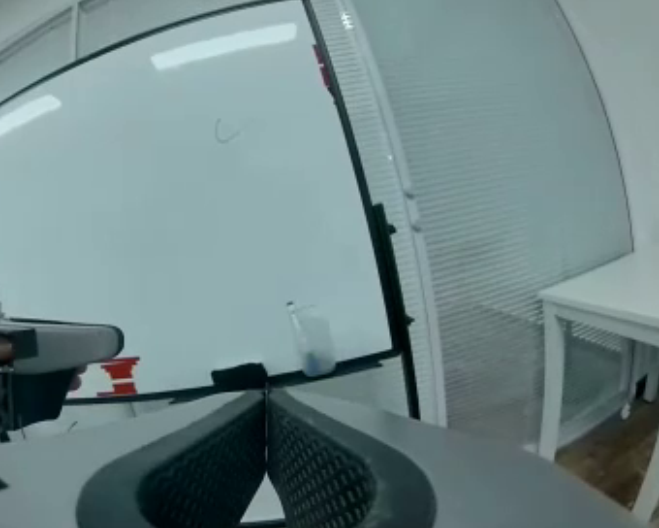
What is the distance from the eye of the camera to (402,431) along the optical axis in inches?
3.30

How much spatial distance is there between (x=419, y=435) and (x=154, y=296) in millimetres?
643

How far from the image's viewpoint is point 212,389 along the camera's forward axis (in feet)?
1.971

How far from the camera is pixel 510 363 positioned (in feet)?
3.462

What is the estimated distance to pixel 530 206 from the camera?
3.376ft

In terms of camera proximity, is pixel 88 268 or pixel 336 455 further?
pixel 88 268

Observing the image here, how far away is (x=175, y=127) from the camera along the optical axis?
1.841 feet

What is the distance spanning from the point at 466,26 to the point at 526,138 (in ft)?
1.709

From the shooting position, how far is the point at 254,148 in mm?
592

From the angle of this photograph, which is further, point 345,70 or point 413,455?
point 345,70

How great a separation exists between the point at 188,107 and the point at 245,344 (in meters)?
0.555

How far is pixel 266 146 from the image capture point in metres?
0.595

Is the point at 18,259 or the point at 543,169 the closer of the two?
the point at 18,259

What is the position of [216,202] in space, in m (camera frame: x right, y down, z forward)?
(-0.241, -0.131, 0.585)

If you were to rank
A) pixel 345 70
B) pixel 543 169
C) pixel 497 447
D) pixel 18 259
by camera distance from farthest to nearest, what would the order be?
1. pixel 543 169
2. pixel 345 70
3. pixel 18 259
4. pixel 497 447

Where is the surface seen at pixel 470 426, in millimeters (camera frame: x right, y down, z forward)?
(559, 626, 1051)

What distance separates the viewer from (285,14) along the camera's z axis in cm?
58.4

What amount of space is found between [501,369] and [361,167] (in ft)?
3.110

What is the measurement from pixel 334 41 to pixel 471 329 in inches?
44.96

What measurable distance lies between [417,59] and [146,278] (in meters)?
1.152

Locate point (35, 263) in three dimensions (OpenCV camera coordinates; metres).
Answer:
(-0.735, 0.012, 0.520)

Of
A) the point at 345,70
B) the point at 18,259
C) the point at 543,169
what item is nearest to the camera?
the point at 18,259

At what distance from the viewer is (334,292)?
63.1cm
